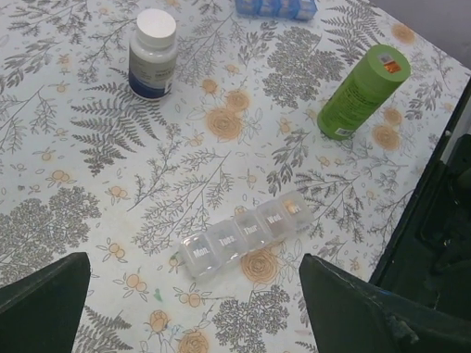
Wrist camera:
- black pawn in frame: No.
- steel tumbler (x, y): Not in frame.
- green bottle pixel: (x=362, y=91)
